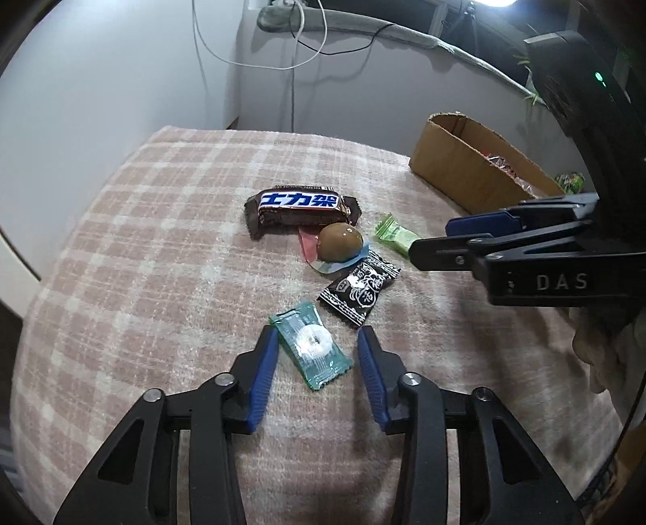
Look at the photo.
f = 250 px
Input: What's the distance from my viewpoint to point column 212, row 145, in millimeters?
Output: Approx. 216 mm
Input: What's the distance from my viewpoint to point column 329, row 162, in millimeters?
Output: Approx. 218 mm
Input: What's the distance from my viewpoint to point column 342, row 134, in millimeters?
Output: Approx. 606 mm
